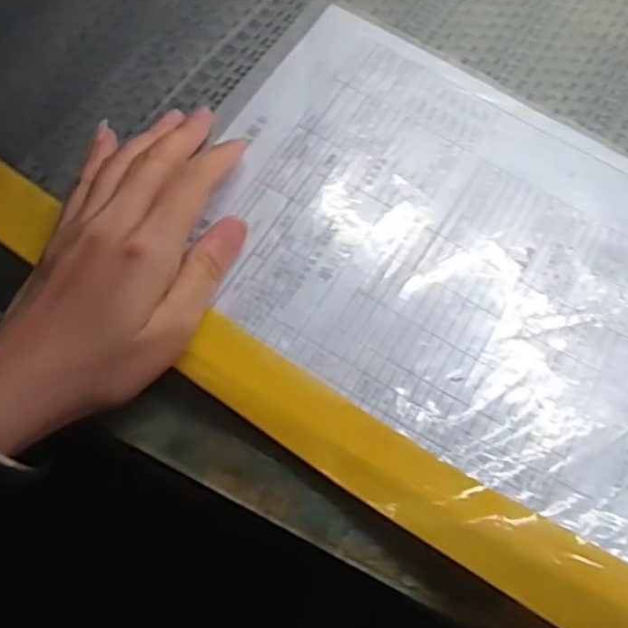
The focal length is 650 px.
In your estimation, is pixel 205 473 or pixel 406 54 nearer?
pixel 205 473

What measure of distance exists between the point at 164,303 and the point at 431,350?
0.12 meters

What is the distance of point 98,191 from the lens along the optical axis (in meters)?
0.30

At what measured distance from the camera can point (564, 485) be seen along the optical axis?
267 millimetres

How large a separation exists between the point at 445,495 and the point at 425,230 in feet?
0.41

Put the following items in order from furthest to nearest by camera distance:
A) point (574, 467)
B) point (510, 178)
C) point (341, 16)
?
point (341, 16) → point (510, 178) → point (574, 467)

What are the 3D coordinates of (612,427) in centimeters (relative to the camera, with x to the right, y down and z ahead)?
(13.1, 4.9, 27.7)

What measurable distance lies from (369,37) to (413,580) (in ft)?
0.93

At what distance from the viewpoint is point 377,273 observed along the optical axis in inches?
12.33

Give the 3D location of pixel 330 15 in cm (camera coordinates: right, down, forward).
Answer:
(1.1, -17.6, 36.6)

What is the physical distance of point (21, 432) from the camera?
10.44 inches

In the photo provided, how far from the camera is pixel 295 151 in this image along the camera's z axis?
33.7cm

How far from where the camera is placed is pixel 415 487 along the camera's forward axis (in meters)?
0.28

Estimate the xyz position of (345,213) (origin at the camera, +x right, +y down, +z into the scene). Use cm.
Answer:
(1.7, -5.2, 32.4)

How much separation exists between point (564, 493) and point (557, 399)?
0.138ft

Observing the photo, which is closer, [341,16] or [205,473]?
[205,473]

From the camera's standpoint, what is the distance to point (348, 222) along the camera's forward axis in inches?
12.69

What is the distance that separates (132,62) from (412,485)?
269 mm

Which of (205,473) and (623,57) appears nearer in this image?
(205,473)

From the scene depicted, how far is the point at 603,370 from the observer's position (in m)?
0.29

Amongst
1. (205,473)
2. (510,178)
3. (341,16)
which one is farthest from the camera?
(341,16)

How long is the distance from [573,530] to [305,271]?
6.37 inches

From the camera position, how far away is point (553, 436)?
0.28 meters
